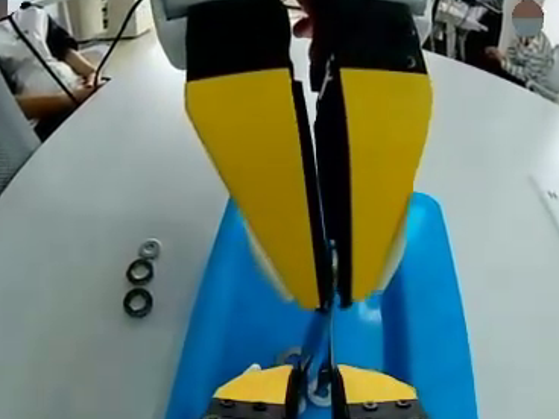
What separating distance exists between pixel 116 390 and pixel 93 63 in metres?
1.055

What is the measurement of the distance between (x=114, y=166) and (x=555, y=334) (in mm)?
397

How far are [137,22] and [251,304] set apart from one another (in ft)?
11.499

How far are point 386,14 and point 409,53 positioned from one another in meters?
0.012

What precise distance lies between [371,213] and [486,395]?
0.579 feet

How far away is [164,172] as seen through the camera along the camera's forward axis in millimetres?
257

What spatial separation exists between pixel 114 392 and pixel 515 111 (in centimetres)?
69.2

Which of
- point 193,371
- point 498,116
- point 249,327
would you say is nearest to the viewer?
point 193,371

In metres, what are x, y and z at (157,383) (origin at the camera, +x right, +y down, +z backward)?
(-0.068, 0.090, -0.144)

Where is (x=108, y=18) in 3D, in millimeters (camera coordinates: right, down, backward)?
(-1892, -2034, -2645)

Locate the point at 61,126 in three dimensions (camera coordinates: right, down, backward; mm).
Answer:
(-256, -97, -303)

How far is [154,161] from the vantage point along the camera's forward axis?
26.6cm

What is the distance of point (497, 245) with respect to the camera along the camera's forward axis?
22.9 centimetres

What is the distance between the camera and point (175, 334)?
0.541 ft

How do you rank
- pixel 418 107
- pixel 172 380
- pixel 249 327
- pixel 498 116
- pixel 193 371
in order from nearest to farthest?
pixel 418 107 < pixel 193 371 < pixel 172 380 < pixel 249 327 < pixel 498 116

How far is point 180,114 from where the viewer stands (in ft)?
1.058

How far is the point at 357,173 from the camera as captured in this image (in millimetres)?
59

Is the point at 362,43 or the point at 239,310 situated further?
the point at 239,310

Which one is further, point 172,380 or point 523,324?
point 523,324

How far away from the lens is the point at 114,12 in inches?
102.13

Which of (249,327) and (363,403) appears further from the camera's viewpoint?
(249,327)

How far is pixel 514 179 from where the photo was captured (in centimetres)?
30.3

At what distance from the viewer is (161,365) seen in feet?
0.497
